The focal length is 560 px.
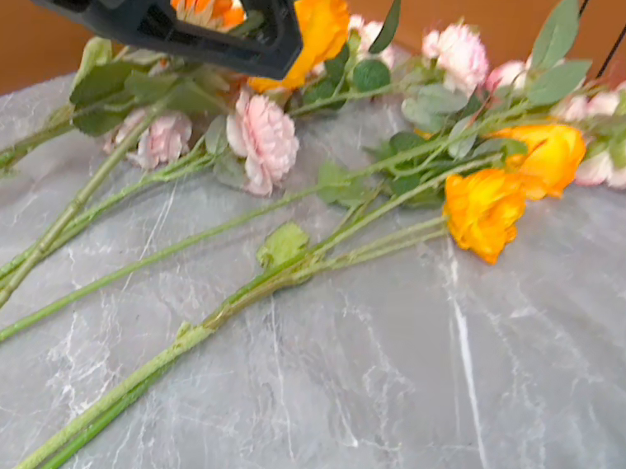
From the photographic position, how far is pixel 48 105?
491 mm

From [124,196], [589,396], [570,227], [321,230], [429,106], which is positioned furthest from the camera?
[429,106]

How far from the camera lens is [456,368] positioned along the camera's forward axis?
1.211ft

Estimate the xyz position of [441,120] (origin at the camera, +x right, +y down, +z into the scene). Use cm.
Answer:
(9.9, -8.9, 52.2)

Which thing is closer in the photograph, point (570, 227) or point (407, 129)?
point (570, 227)

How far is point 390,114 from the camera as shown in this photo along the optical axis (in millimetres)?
568

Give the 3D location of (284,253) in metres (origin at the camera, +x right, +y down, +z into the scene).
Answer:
(-0.023, 0.013, 0.401)

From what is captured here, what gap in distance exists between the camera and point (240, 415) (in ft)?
1.025

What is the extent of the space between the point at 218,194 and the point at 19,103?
0.737ft

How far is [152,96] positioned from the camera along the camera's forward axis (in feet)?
1.373

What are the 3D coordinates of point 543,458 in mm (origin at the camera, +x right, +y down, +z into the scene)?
(117, 113, 338)

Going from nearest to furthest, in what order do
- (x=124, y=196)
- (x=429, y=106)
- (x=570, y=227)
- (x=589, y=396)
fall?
(x=589, y=396), (x=124, y=196), (x=570, y=227), (x=429, y=106)

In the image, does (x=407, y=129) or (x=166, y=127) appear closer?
(x=166, y=127)

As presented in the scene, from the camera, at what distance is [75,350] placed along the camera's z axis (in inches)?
12.47

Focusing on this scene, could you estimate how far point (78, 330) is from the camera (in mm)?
327

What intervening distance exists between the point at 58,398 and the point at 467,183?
0.306 metres

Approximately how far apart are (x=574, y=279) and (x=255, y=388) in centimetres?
24.2

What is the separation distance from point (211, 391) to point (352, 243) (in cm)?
16.0

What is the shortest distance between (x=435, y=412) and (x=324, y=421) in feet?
0.209

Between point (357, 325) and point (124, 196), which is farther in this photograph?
point (124, 196)

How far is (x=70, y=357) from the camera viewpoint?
31.2cm

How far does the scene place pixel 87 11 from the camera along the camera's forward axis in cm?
13.5

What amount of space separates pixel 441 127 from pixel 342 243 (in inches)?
5.91
